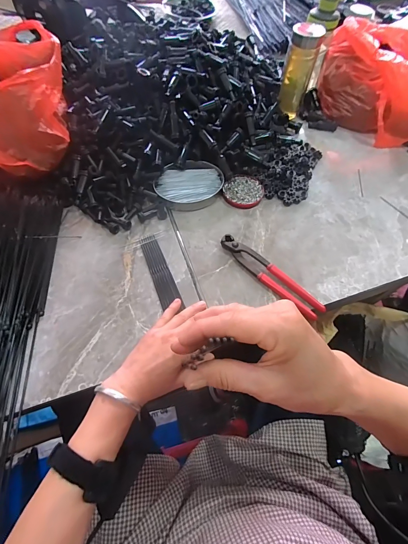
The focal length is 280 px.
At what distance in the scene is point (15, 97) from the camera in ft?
1.422

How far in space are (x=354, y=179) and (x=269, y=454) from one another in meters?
0.565

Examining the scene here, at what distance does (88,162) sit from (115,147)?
6.0cm

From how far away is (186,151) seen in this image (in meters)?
0.541

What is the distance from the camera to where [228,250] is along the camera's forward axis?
483mm

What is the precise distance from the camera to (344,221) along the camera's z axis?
0.530 m

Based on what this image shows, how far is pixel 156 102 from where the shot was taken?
0.545 metres

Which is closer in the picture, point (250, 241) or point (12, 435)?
point (12, 435)

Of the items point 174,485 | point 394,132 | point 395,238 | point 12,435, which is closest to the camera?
point 12,435

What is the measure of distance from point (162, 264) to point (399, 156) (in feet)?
2.003

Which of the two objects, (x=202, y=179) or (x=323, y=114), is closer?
(x=202, y=179)

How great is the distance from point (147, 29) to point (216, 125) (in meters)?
0.283

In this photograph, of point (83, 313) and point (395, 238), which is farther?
point (395, 238)

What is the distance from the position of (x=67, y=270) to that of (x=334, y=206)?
1.678 ft

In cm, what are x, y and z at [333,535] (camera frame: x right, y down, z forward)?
(17.4, 35.3, 36.9)

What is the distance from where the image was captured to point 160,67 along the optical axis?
560mm

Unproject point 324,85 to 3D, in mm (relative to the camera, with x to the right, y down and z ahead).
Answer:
(295, -458, 674)

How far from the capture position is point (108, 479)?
298mm

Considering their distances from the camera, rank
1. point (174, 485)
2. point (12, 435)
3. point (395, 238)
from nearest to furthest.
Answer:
point (12, 435), point (174, 485), point (395, 238)

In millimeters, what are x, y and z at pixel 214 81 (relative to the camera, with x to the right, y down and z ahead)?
(21, -396, 571)

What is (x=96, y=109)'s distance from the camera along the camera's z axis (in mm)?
539

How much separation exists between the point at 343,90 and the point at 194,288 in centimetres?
59.3

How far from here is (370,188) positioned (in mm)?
579
